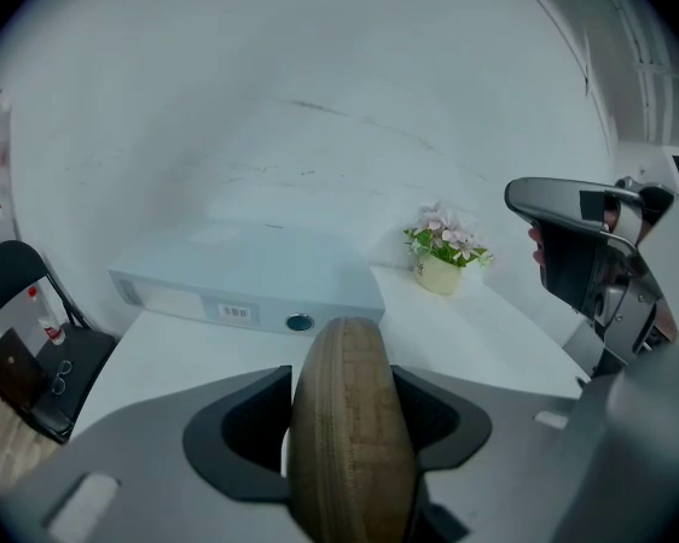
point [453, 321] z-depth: 33 cm
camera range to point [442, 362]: 23 cm
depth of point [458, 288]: 48 cm
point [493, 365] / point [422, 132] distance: 49 cm
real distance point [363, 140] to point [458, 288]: 46 cm
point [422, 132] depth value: 33 cm
